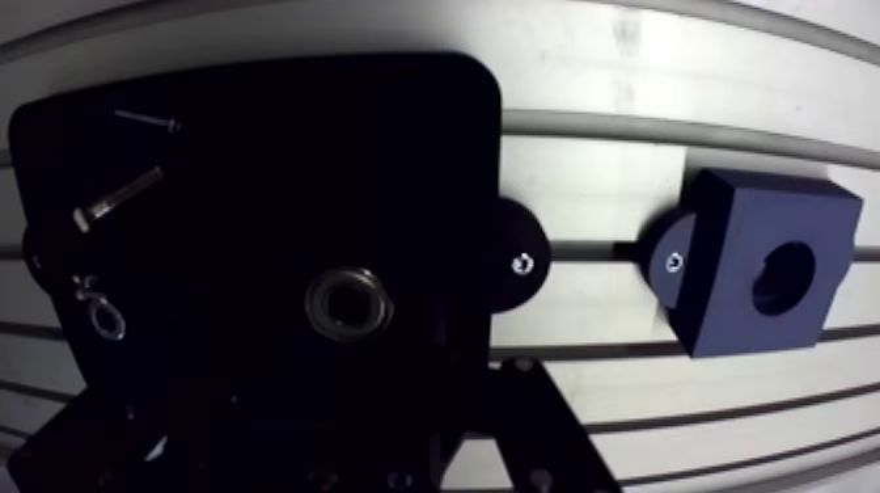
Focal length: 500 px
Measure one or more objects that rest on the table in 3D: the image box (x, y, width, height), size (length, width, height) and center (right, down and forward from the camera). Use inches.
dark blue block: [669, 170, 193, 187], [3.2, 2.9, 1.0], [5.5, 0.2, 7.1] in

